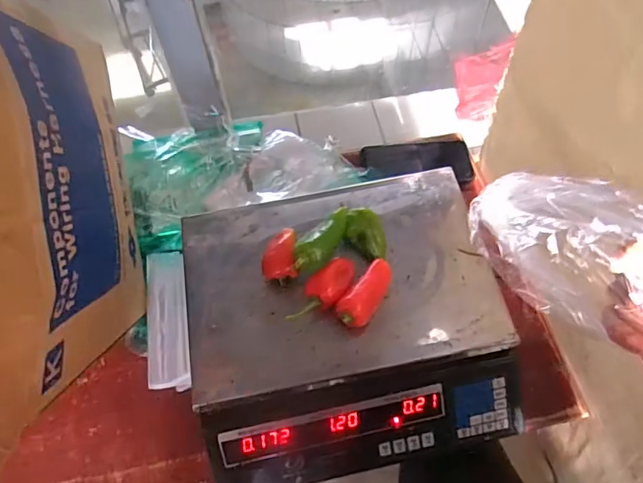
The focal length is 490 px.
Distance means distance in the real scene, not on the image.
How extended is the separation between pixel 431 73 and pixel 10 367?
8.006 ft

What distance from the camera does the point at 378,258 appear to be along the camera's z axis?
0.530 m

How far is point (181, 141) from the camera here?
0.703m

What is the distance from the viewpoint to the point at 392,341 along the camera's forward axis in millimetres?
511

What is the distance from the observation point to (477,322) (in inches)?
20.15

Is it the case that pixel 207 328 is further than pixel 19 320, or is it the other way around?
pixel 207 328

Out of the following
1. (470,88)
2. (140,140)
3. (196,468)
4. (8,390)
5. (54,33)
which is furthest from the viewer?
(470,88)

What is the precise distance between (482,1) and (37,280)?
1.860 m

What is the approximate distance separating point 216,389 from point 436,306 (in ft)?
0.802

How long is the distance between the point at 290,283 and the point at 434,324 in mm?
160

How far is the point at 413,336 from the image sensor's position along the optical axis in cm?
51.2

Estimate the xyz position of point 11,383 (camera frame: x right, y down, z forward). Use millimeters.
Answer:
(-202, 92, 318)

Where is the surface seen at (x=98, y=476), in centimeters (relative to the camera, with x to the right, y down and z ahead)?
(-25.4, 26.7, 55.5)

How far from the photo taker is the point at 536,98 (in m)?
0.561

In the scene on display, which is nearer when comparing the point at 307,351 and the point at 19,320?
the point at 19,320

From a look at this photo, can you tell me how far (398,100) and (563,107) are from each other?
88.9cm

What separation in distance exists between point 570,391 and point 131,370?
0.543 metres

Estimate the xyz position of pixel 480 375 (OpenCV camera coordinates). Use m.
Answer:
(0.170, 0.144, 0.524)

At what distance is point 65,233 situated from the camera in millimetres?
393

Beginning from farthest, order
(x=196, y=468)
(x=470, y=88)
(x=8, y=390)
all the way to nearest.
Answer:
(x=470, y=88)
(x=196, y=468)
(x=8, y=390)

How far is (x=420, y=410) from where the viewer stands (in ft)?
1.707

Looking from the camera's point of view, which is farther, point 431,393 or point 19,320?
point 431,393

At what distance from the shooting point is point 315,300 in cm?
49.9
